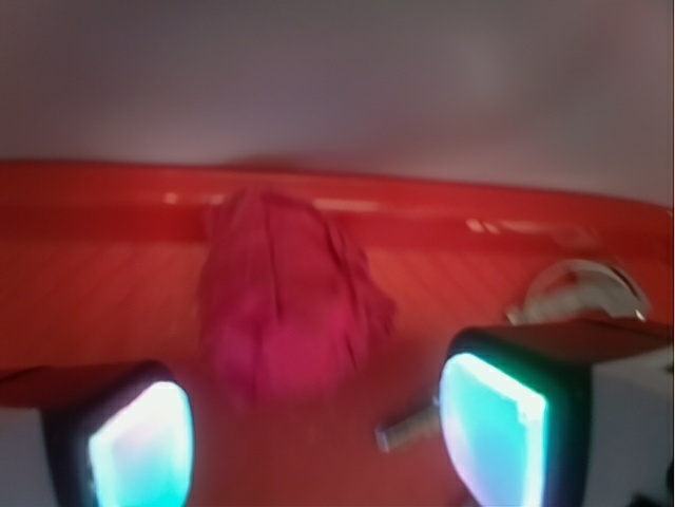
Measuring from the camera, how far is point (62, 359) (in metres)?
0.10

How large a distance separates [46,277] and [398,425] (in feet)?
0.37

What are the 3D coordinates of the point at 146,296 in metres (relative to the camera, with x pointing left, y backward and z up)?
(0.052, -0.102, -0.011)

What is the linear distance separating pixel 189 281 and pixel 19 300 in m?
0.05

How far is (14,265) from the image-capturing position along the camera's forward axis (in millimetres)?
99

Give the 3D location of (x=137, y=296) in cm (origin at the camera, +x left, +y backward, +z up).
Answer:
(5.4, -10.1, -1.1)

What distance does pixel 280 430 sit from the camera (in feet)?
0.32

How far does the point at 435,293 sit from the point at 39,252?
0.402ft

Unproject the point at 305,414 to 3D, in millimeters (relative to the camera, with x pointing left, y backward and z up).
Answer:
(4, -98, -44)

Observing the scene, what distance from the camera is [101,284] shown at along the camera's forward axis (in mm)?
101

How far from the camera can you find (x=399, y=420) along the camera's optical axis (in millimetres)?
100

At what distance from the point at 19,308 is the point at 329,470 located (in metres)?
0.10

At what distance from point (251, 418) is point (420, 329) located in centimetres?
5.6

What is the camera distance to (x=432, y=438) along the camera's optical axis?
99 millimetres

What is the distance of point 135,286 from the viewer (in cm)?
10.2

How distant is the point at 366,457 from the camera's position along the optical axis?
0.10 metres

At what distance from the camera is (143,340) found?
9.9 cm
